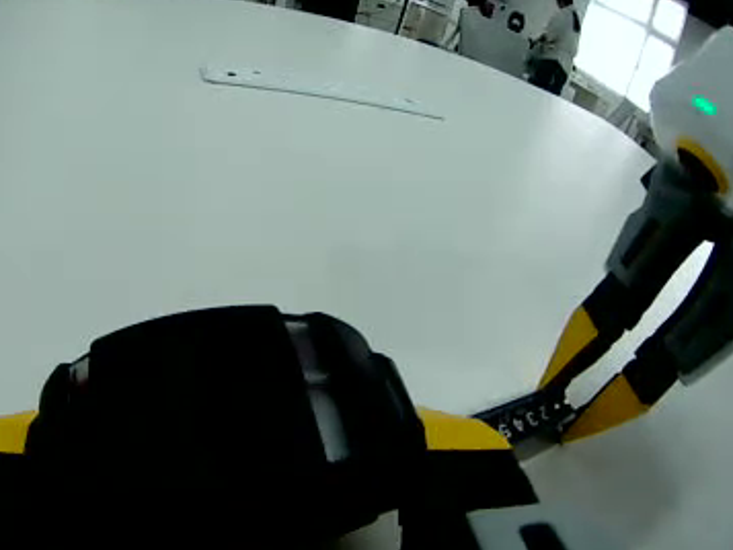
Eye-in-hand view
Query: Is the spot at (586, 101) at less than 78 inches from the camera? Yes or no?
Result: No.
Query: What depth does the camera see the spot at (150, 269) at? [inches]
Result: 6.9 inches from the camera.
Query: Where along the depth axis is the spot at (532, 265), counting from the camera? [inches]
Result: About 12.4 inches from the camera.
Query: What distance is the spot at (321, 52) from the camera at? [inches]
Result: Estimated at 23.4 inches.
